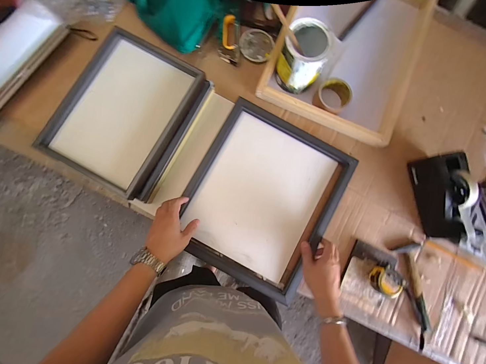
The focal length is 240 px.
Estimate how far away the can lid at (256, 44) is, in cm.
64.2
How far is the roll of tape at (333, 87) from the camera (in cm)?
61.2
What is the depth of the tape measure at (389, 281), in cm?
56.4
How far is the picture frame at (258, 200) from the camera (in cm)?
58.6
